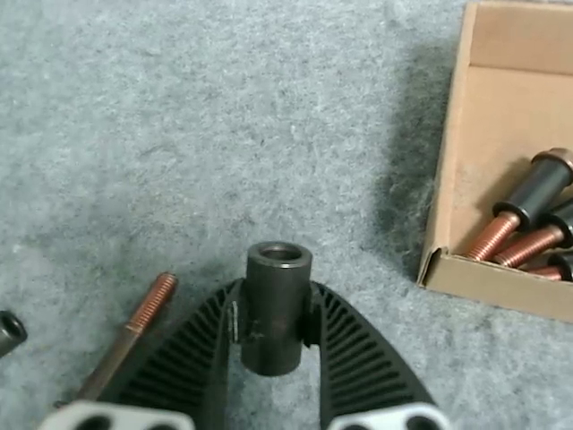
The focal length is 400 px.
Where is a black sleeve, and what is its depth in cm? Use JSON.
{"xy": [278, 336], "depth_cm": 12.2}
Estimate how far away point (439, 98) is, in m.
0.23
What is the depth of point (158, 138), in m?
0.23
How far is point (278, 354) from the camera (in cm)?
12.3
